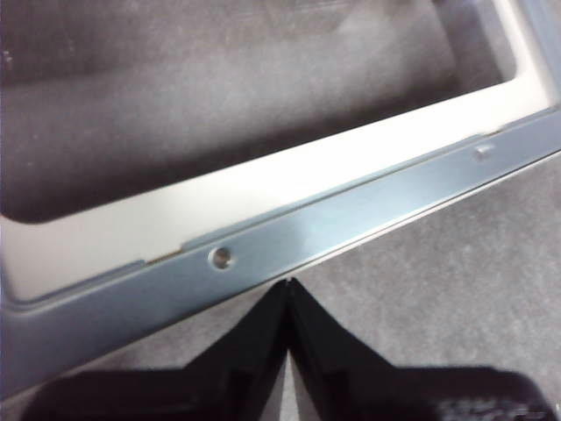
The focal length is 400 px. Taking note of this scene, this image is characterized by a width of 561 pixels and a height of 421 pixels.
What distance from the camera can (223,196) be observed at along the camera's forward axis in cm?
13.3

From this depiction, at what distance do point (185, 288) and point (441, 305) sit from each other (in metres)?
0.14

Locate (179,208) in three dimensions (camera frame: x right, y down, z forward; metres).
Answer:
(-0.034, -0.001, 0.127)

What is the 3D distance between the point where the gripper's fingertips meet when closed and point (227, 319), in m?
0.05

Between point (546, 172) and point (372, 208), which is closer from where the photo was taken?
point (372, 208)

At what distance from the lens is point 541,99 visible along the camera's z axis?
20.5 cm

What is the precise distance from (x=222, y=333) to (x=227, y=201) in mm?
64

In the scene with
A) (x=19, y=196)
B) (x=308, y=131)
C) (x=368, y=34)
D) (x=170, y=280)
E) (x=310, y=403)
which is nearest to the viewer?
(x=310, y=403)

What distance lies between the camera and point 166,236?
0.12 meters

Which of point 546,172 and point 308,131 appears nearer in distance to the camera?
point 308,131

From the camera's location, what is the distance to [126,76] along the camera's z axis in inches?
6.69

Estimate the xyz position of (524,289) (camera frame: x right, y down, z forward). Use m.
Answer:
(0.138, 0.046, 0.232)

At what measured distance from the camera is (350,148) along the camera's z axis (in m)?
0.16

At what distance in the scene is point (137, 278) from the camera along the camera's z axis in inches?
4.61

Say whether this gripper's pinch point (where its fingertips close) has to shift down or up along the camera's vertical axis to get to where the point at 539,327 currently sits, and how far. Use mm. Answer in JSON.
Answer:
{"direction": "down", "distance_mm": 38}

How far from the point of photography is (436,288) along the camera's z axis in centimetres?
20.9

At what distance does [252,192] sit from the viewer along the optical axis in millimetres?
137

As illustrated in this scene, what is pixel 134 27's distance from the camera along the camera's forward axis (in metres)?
0.17

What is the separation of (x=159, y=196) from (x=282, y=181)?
0.04 meters

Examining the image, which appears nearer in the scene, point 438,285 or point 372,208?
point 372,208

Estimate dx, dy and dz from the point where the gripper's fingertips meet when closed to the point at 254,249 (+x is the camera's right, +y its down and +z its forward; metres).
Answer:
(-0.012, -0.017, 0.009)

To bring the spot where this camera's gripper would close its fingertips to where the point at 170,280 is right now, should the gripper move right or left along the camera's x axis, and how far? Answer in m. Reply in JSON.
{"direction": "left", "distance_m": 0.036}

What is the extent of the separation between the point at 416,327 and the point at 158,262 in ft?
0.45

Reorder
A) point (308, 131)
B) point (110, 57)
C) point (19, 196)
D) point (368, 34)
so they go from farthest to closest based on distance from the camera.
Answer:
point (368, 34), point (308, 131), point (110, 57), point (19, 196)

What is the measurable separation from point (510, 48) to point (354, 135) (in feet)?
0.38

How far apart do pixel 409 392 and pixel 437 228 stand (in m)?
0.18

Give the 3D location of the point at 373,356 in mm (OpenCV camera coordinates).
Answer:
(18, 30, 83)
